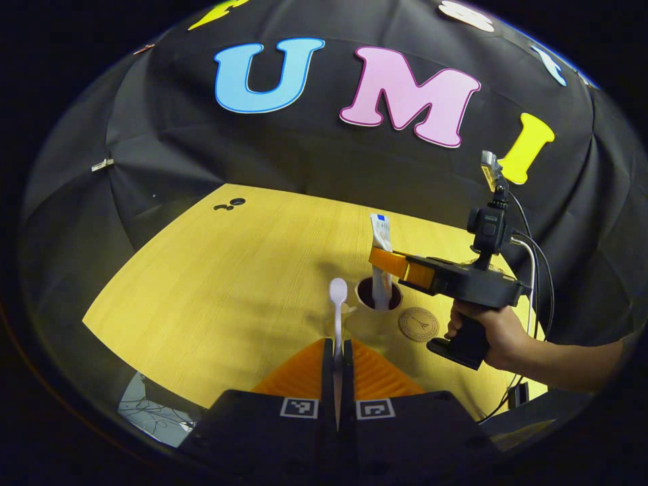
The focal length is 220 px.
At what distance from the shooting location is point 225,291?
0.375 metres

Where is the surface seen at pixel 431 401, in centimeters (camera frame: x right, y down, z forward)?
(4.2, 7.3, 5.6)

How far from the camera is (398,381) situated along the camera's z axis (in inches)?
3.18

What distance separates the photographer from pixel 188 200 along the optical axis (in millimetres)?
710

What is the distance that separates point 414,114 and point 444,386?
2.288ft

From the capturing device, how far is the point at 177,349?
0.839 feet

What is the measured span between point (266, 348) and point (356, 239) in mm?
376

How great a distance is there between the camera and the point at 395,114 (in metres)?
0.454

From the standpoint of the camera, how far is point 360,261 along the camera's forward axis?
495 millimetres

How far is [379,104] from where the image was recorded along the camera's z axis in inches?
17.44

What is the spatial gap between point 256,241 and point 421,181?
510 millimetres

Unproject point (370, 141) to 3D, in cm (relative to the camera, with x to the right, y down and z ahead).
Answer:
(12.2, -32.0, 52.8)

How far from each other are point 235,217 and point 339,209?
317 mm

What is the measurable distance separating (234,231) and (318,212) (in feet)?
0.826

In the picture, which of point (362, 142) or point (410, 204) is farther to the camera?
point (410, 204)

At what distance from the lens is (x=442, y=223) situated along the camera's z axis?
677mm

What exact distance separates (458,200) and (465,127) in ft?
0.920

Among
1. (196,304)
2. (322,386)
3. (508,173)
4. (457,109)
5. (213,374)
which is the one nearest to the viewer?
(322,386)

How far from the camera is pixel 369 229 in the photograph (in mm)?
604

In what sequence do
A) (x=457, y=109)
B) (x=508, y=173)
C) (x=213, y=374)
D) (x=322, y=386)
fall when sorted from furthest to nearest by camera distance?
1. (x=508, y=173)
2. (x=457, y=109)
3. (x=213, y=374)
4. (x=322, y=386)

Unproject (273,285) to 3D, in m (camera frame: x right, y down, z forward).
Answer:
(-0.101, 0.093, 0.408)

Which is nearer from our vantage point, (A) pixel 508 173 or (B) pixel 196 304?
(B) pixel 196 304

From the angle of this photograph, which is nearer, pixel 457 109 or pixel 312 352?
pixel 312 352
